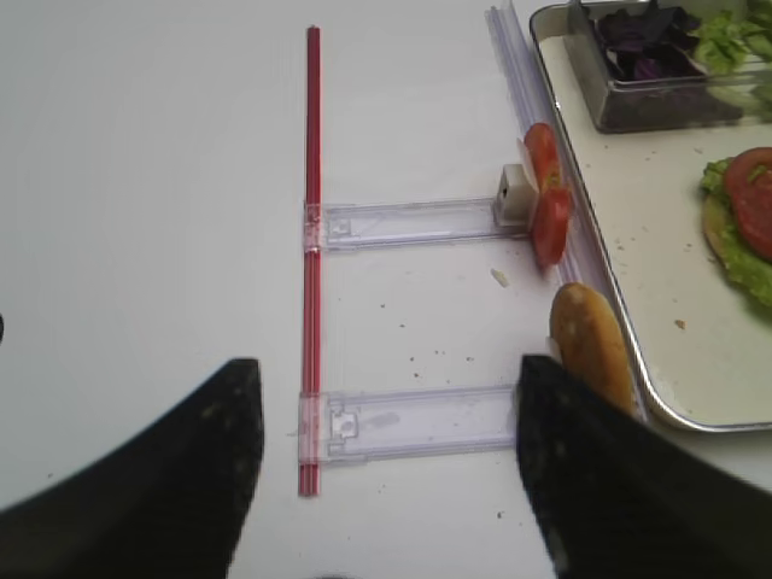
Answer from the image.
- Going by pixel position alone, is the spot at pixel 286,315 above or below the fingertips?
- above
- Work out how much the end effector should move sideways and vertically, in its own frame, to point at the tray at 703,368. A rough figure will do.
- 18 cm right; 11 cm down
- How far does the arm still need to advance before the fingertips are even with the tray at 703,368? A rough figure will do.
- 19 cm
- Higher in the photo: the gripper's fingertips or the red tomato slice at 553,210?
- the red tomato slice at 553,210
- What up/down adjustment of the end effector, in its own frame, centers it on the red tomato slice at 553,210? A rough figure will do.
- 3 cm down
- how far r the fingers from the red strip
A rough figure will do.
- 27 cm
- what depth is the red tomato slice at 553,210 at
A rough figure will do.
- 35 cm
